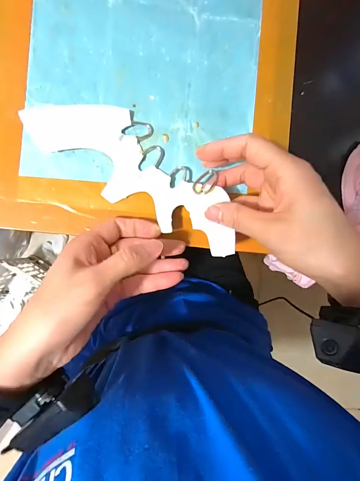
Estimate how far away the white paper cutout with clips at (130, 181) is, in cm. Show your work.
Edge pixels: (42, 105), (234, 253)
Real size ≈ 22.6 cm
Apparent size = sqrt((234 - 42)^2 + (253 - 105)^2) = 242 px
Focal length ≈ 270 px
Depth = focal length * real size / apparent size = 270 * 22.6 / 242 = 25.2 cm
